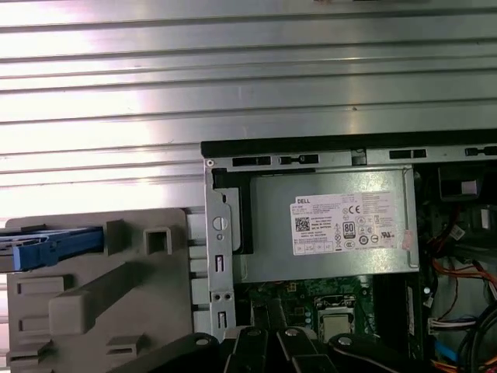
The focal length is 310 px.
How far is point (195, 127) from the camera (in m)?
0.383
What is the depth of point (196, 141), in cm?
38.3
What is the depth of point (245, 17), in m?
0.388
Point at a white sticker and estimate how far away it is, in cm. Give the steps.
Pixel: (330, 223)
Endpoints: (292, 226), (393, 219)
Apparent size = √((393 - 292)² + (226 - 219)²) = 101 px
True size ≈ 7.5 cm
Depth = focal length × true size / apparent size = 310 × 7.5 / 101 = 23.0 cm
